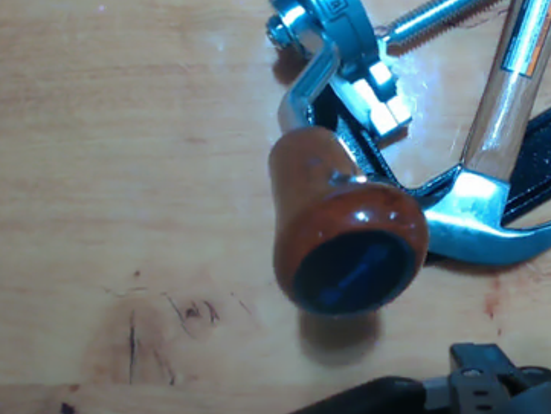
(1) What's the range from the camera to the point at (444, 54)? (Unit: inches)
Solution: I'd say 16.0 inches.
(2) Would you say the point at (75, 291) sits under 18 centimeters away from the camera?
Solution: no
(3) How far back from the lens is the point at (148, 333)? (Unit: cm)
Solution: It's 43.2 centimeters away.
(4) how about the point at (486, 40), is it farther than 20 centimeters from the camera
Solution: yes
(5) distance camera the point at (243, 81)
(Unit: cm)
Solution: I'd estimate 42.5 centimeters.
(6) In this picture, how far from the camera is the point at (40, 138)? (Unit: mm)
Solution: The camera is 440 millimeters from the point at (40, 138).
